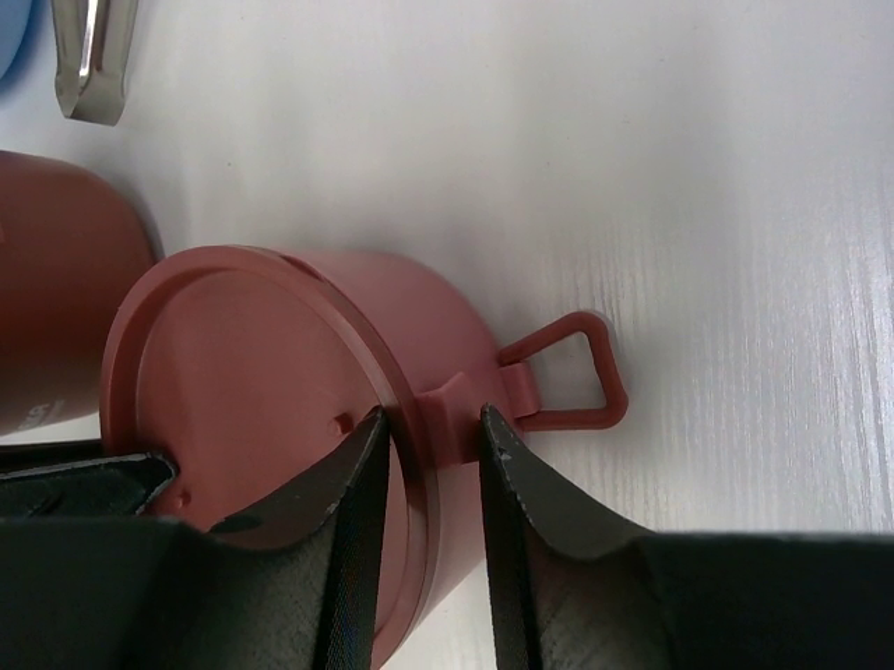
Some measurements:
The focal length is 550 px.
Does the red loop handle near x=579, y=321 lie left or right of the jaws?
In this image, the red loop handle near x=579, y=321 sits on the gripper's right.
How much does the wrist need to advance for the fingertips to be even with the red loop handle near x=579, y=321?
Only counting the approach direction, the red loop handle near x=579, y=321 is forward of the fingertip plane by 0.040 m.
